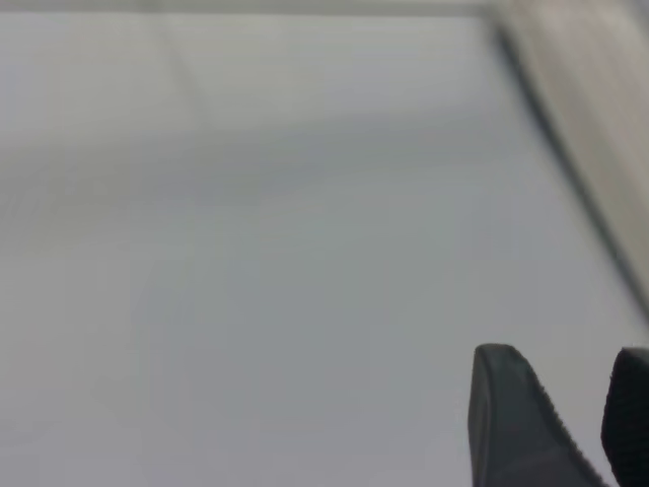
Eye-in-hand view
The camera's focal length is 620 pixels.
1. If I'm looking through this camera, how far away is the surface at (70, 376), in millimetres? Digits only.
447
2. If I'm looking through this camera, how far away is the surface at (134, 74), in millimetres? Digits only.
568
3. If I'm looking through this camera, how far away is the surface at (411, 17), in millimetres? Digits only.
706
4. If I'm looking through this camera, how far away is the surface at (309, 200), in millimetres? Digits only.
565
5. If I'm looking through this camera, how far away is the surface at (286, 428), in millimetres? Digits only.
471
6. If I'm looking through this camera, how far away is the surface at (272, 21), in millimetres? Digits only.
644
